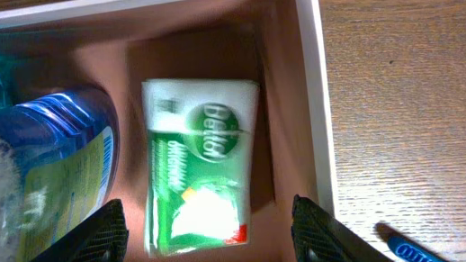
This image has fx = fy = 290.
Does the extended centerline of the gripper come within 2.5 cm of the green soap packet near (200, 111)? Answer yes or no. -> Yes.
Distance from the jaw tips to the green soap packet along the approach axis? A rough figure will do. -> 6 cm.
